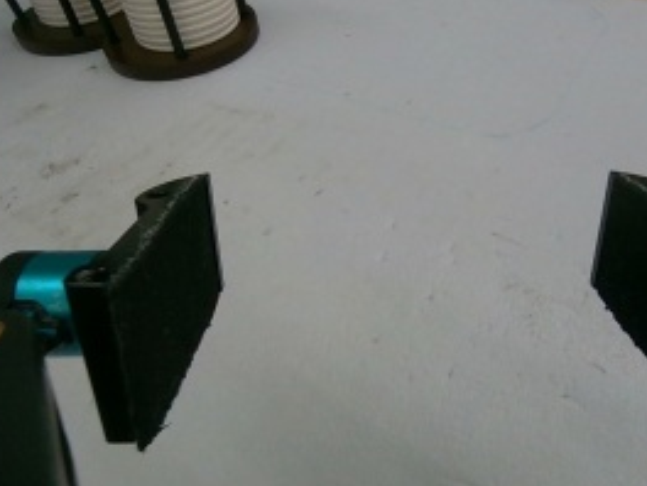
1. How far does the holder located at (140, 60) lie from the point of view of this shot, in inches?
I'd say 13.8 inches.
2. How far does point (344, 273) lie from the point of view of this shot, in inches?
I'd say 8.5 inches.
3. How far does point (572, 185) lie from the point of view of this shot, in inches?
I'd say 9.1 inches.
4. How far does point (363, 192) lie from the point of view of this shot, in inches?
I'd say 9.8 inches.
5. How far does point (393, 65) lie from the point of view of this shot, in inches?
I'd say 12.9 inches.
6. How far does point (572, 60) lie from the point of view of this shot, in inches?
I'd say 12.0 inches.
